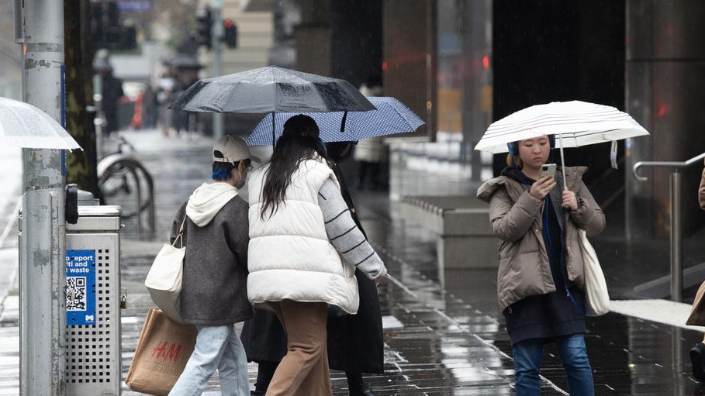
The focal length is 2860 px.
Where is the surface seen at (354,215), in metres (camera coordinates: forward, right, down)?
(15.20, 0.01, 0.09)

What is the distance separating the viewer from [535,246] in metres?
13.6

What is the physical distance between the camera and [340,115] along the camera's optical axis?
16.9m

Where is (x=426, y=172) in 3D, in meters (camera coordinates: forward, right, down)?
(43.24, 1.11, -0.39)

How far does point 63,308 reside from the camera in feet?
52.1

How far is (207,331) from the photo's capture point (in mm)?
14277

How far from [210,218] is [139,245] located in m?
20.6

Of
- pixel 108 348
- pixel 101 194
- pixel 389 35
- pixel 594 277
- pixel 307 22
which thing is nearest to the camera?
pixel 594 277

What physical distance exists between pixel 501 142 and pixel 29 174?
3.28 metres

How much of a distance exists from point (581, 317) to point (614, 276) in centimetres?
1484

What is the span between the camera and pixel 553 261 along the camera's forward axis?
45.0 feet

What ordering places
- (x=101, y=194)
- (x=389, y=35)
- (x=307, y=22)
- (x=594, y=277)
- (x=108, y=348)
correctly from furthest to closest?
(x=307, y=22), (x=389, y=35), (x=101, y=194), (x=108, y=348), (x=594, y=277)

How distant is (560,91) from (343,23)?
77.7ft

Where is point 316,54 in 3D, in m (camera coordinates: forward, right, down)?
(76.43, -0.95, -3.83)

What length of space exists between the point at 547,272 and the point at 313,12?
65386mm

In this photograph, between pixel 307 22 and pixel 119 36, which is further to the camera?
pixel 307 22

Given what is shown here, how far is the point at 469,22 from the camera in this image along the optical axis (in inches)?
1581

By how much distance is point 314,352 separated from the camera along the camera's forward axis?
14111 millimetres

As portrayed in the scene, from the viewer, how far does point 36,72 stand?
15.4 meters

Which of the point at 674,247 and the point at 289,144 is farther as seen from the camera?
the point at 674,247

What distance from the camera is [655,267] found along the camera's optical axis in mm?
29619

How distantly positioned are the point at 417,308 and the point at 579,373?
428 inches
